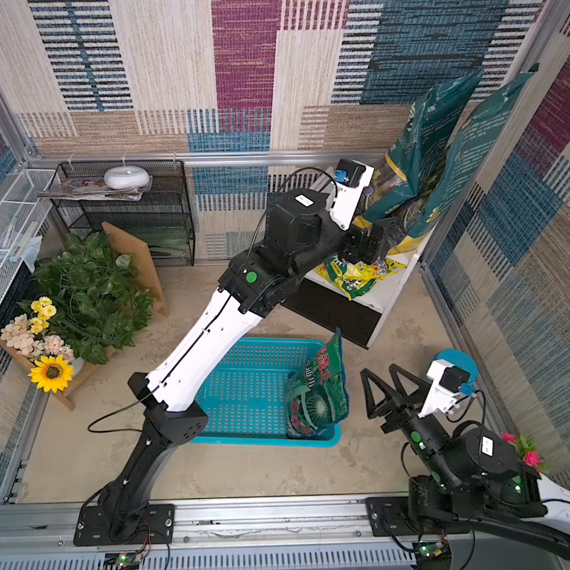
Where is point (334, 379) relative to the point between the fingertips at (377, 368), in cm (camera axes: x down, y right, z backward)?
3.8, -5.9, -7.7
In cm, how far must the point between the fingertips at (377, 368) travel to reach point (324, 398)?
14.9
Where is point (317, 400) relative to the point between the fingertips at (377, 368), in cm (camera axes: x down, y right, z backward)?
9.1, -8.4, -11.7
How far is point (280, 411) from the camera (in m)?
0.906
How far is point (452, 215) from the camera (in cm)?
110.3
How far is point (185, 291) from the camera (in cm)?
117.4
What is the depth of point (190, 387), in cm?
50.0
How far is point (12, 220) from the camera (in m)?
0.834
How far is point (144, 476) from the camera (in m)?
0.600
